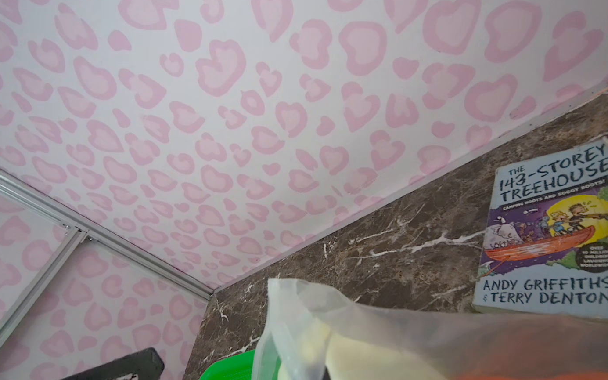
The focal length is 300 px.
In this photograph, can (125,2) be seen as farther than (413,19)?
Yes

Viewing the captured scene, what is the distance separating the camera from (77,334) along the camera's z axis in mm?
700

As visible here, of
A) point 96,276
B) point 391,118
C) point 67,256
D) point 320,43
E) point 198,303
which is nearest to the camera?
point 320,43

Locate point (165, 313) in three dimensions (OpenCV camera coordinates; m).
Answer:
(-0.409, 0.342, 0.855)

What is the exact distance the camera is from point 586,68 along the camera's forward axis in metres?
0.423

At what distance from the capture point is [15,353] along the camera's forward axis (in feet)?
2.022

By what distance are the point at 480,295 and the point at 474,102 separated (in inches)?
11.39

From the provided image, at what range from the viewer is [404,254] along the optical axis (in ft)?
1.569

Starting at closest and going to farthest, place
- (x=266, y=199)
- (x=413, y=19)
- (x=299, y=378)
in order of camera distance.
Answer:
(x=299, y=378) → (x=413, y=19) → (x=266, y=199)

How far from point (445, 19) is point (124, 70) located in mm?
518

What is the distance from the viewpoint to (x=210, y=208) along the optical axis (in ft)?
2.361

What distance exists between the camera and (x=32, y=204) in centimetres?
73.5

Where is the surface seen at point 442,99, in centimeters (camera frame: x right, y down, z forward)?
(22.2, -13.4, 47.9)

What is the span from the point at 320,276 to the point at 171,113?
0.414m

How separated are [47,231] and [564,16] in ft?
3.565

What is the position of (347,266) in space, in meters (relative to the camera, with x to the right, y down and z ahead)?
(0.083, 0.139, 0.557)

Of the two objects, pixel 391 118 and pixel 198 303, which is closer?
pixel 391 118

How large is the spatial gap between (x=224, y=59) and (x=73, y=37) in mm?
251

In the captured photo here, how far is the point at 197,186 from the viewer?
2.235 ft

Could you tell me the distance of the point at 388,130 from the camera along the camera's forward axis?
0.527 m

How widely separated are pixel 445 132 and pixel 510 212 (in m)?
0.188

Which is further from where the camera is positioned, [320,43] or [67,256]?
[67,256]

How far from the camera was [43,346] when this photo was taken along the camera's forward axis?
25.57 inches
